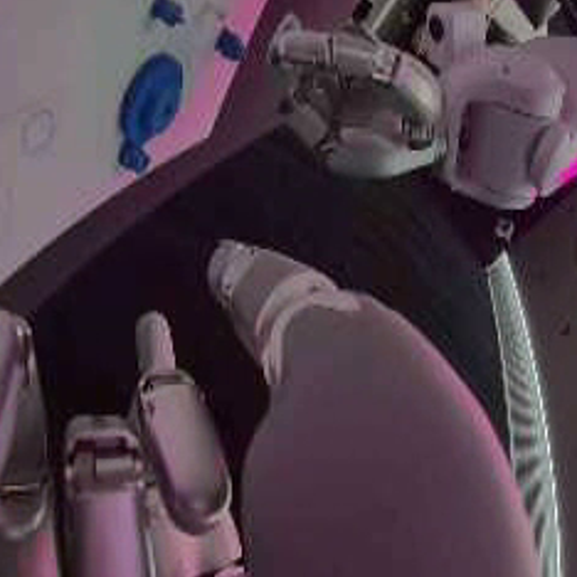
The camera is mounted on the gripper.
Query: which of the spot at 3,183 and the spot at 136,104 does the camera see from farther away
Result: My answer is the spot at 136,104.
Query: what's the real distance the spot at 43,57 to the spot at 57,203
Result: Roughly 10.0 cm.
Query: Depth reading at the spot at 228,43?
Result: Approximately 28.4 cm.
Query: The spot at 136,104 to the spot at 228,43, how far?
Result: I get 11.5 cm.
Query: For the spot at 43,57 and the spot at 94,60, which is farther from the camera?
Result: Looks like the spot at 94,60.
